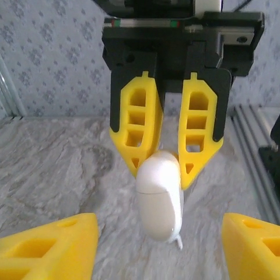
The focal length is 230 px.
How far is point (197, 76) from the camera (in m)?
0.118
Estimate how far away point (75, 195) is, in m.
0.442
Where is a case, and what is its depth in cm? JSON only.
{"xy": [159, 195], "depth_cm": 10.5}
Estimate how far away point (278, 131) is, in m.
0.385
